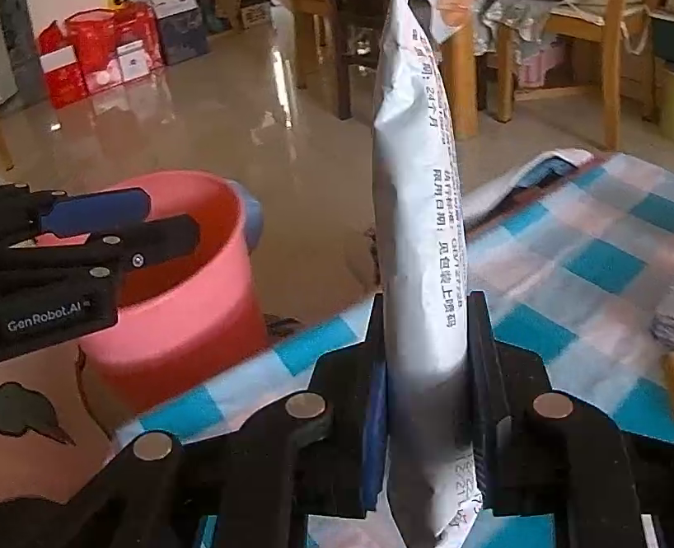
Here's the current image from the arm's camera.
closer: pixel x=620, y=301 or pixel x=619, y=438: pixel x=619, y=438
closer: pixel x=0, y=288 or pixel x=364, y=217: pixel x=0, y=288
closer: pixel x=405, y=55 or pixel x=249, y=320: pixel x=405, y=55
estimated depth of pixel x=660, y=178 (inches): 18.2
